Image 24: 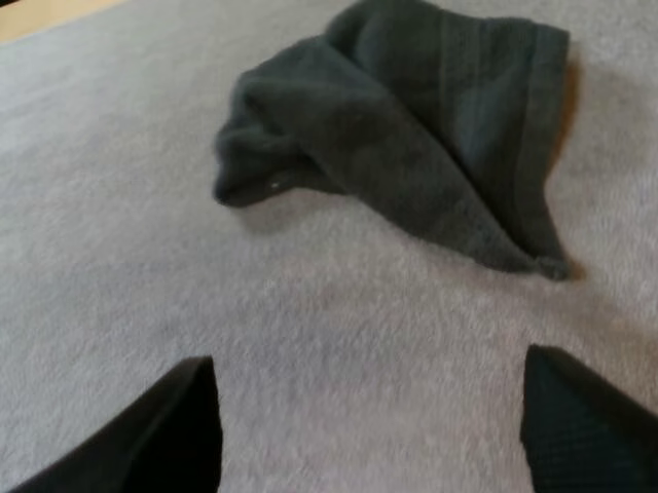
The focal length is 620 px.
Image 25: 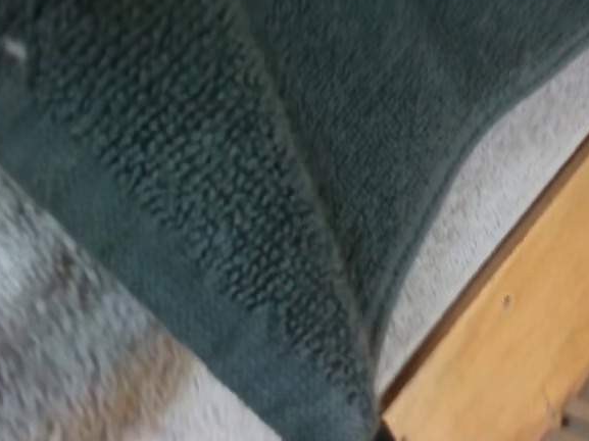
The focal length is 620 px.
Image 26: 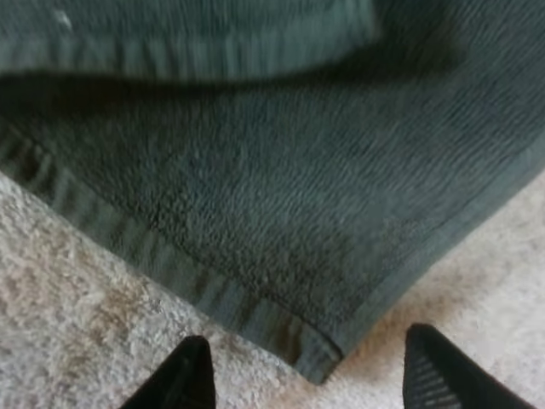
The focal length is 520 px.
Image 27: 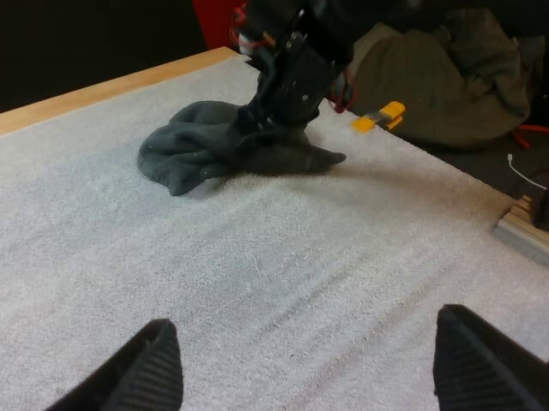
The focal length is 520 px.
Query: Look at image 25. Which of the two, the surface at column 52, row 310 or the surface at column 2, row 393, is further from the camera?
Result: the surface at column 2, row 393
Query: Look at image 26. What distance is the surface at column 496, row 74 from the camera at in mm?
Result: 159 mm
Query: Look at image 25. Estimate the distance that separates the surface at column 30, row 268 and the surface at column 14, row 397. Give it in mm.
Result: 53 mm
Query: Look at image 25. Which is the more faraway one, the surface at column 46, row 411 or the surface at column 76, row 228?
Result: the surface at column 46, row 411
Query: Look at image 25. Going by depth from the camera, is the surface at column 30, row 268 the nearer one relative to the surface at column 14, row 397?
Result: yes
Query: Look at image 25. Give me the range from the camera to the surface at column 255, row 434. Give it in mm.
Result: 194 mm
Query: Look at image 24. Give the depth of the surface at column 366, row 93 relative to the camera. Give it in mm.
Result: 366 mm
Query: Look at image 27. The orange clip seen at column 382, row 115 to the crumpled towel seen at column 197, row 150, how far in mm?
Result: 322 mm
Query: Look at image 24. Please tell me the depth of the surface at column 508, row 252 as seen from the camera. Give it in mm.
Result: 326 mm
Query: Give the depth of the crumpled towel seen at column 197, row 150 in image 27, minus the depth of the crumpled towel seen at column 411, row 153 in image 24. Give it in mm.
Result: 230 mm
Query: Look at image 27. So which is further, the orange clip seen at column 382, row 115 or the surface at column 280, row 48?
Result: the orange clip seen at column 382, row 115
